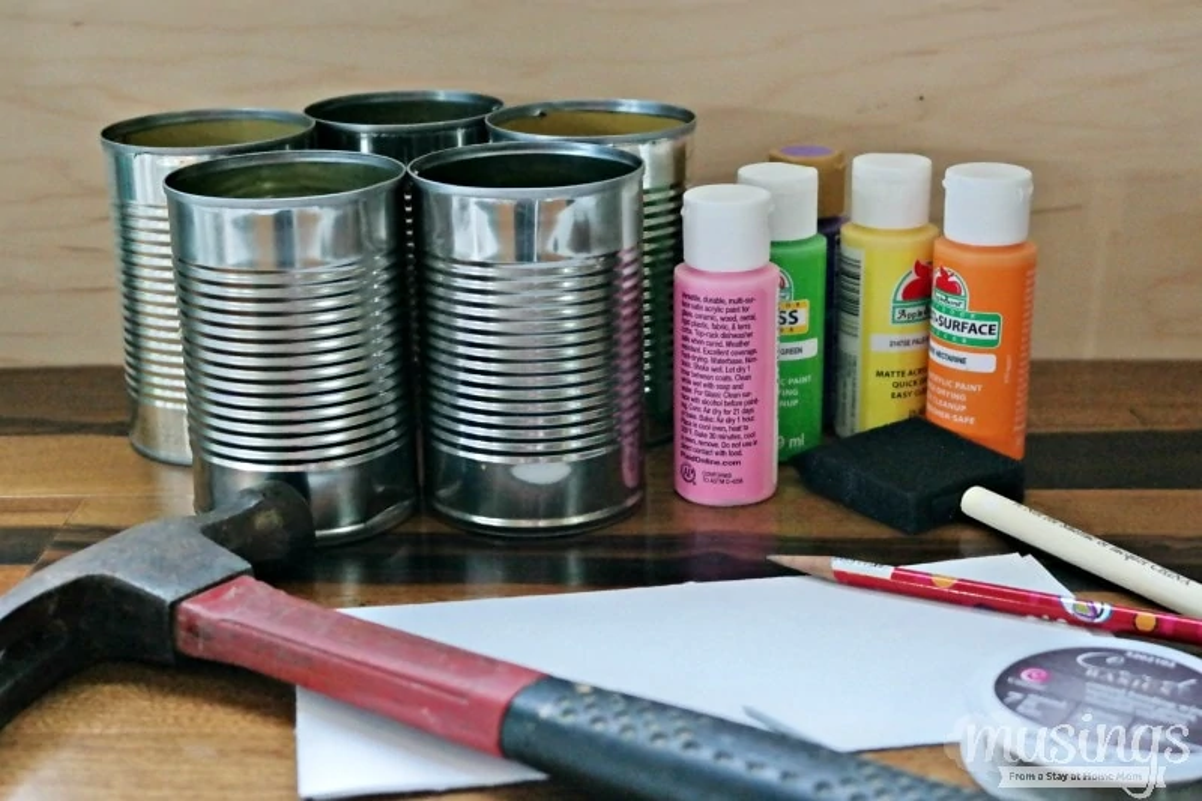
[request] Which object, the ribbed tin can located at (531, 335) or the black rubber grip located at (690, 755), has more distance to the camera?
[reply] The ribbed tin can.
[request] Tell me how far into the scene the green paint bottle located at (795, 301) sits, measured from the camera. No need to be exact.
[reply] 80 cm.
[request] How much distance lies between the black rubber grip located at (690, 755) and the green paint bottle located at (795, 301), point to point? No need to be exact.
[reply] 24 cm.
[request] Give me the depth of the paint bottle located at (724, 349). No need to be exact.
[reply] 77 cm.
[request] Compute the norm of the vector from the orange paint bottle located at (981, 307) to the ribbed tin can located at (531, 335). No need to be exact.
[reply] 15 cm.
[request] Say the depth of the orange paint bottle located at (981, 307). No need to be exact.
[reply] 78 cm.
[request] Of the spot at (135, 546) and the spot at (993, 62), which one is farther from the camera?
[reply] The spot at (993, 62).
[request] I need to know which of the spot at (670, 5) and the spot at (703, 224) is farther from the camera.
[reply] The spot at (670, 5).
